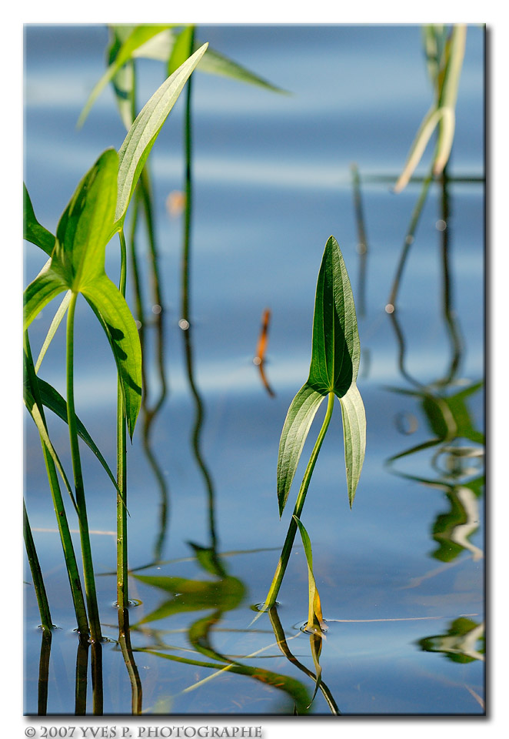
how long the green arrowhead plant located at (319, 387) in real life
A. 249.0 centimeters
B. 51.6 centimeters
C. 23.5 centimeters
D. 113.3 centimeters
C
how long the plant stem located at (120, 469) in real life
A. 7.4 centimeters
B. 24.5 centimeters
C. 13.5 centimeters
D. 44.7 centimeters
B
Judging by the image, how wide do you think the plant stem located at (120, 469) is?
0.6 centimeters
